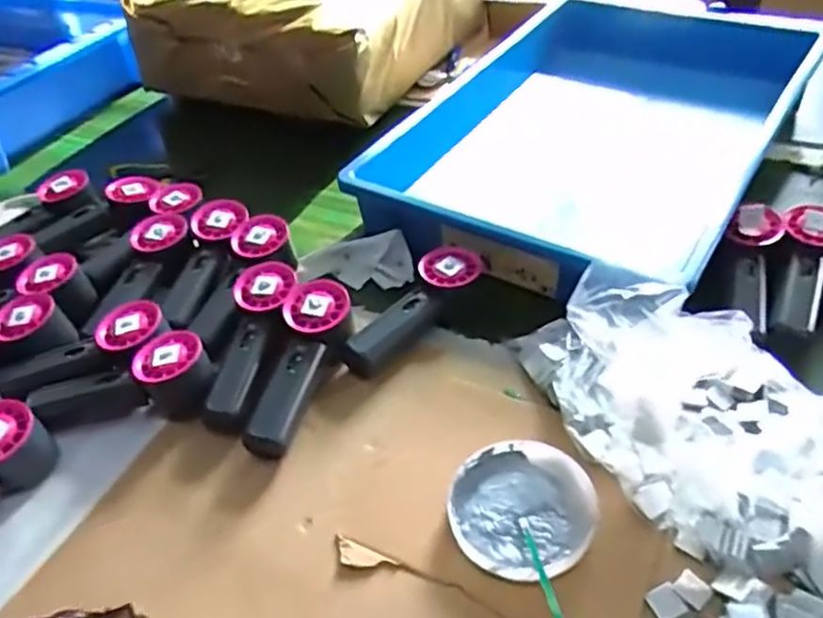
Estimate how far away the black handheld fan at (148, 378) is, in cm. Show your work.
Opposite edges: (43, 423), (206, 352)
Real span ≈ 15.1 cm
Apparent span = √((206 − 43)² + (423 − 352)²) = 178 px
Focal length ≈ 700 px
Distance = focal length × real span / apparent span = 700 × 15.1 / 178 = 59.4 cm
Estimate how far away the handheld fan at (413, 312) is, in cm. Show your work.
Opposite edges: (467, 250), (350, 370)
Real span ≈ 15.4 cm
Apparent span = √((467 − 350)² + (370 − 250)²) = 168 px
Distance = focal length × real span / apparent span = 700 × 15.4 / 168 = 64.2 cm
